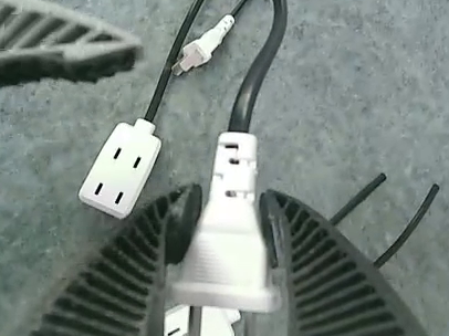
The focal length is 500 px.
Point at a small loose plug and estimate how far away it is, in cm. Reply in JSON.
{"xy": [202, 46], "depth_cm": 29.9}
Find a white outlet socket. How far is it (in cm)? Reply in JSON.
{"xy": [121, 168], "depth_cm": 28.0}
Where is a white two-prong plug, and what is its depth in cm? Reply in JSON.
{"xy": [227, 242], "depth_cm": 10.9}
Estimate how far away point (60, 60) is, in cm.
9.8
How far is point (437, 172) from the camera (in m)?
0.33
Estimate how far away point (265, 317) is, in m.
0.30
